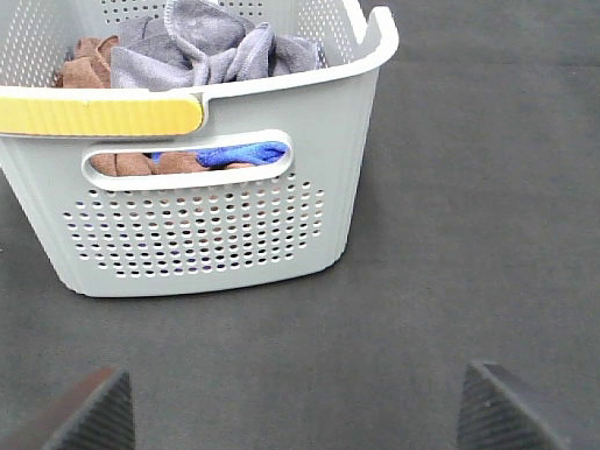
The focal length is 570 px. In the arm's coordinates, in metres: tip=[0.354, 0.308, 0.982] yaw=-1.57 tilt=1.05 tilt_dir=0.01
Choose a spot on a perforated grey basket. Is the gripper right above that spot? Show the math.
Perforated grey basket: at (205, 234)
Going straight down, the gripper lands: below the picture
Gap right in the picture ≈ -0.059 m
Gap up in the picture ≈ 0.205 m
Picture right, in the arm's axes = (cos(yaw), sin(yaw)) = (cos(-1.57), sin(-1.57)) = (0.001, -1.000)
Picture up, in the arm's axes = (-sin(yaw), cos(yaw)) = (1.000, 0.001)
Move = gap right × picture right + gap up × picture up = -0.059 × (0.001, -1.000) + 0.205 × (1.000, 0.001) = (0.205, 0.059) m
New position = tip + move = (0.354, 0.308) + (0.205, 0.059) = (0.559, 0.367) m
Length of the move = √(0.205² + 0.059²) = 0.213 m
Lined up (within 0.02 m)? 0.213 ≥ 0.02, so no
